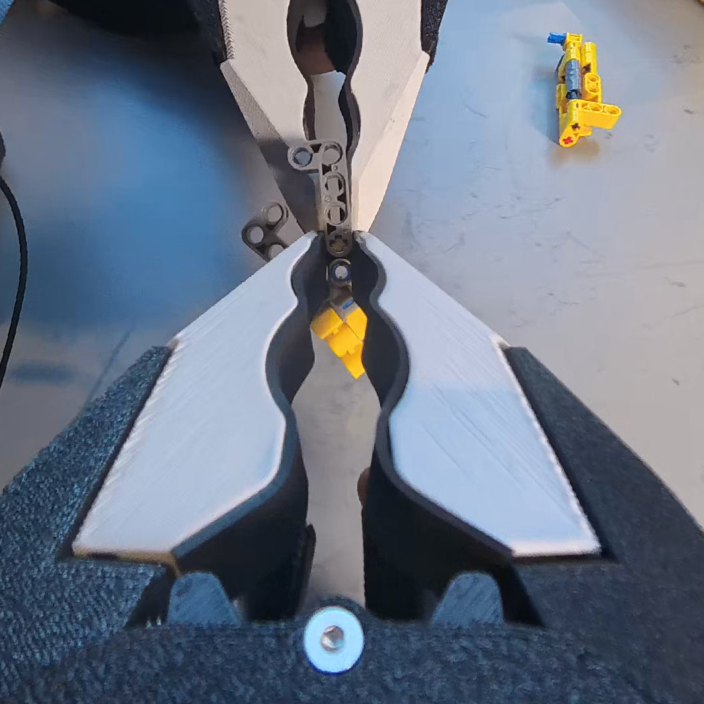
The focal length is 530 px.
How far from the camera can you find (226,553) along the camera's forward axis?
6.9 centimetres

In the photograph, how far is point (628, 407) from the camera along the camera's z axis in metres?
0.194

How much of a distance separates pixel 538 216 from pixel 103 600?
218mm

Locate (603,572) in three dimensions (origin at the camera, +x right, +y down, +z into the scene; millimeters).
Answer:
(29, 25, 66)

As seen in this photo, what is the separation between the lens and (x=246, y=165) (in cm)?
23.3

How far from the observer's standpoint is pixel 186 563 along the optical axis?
6.5 centimetres

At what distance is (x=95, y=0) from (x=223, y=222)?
0.521 ft

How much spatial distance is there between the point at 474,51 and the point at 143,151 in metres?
0.185

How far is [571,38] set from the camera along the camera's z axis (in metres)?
0.262

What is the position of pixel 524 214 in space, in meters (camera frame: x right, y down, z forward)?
(0.075, -0.062, 0.229)

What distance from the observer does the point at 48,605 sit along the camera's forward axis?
0.061 m

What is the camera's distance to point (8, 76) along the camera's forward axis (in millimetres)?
249

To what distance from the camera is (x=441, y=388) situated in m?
0.088

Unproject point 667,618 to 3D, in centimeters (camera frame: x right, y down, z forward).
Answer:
(3.4, 2.8, 6.2)

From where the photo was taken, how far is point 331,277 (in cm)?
14.0
